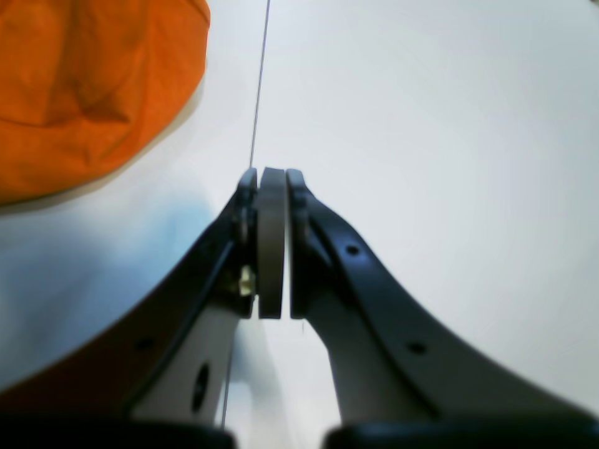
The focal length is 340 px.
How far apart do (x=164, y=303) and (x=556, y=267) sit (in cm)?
26.6

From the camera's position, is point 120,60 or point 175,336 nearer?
point 175,336

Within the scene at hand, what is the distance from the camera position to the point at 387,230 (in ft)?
0.69

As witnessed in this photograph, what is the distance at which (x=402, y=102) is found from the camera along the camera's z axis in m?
0.24

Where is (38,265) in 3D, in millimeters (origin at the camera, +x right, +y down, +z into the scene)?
(-125, 20, 156)

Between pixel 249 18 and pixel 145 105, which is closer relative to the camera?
pixel 145 105

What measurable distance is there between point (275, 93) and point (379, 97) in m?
0.07

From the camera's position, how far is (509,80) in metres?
0.28

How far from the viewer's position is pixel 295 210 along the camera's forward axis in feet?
0.31

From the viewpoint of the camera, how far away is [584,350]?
0.743 ft

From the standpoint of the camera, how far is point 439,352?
0.186 feet

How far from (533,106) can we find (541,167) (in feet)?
0.18

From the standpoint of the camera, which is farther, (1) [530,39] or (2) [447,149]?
(1) [530,39]

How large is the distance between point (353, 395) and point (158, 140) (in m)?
0.17

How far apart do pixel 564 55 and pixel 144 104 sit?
35.8cm

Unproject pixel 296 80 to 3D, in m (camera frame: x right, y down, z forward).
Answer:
(-0.003, -0.094, 0.224)

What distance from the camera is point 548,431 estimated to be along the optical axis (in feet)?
0.13

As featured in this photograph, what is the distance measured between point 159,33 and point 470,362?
188 millimetres

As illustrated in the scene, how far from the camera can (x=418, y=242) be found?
214 millimetres

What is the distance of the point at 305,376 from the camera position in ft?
0.57

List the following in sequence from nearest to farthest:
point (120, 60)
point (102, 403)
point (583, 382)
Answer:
point (102, 403) < point (120, 60) < point (583, 382)

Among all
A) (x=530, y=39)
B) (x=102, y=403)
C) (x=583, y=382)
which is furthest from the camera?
(x=530, y=39)

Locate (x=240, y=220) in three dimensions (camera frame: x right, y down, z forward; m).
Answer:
(-0.016, -0.001, 0.092)
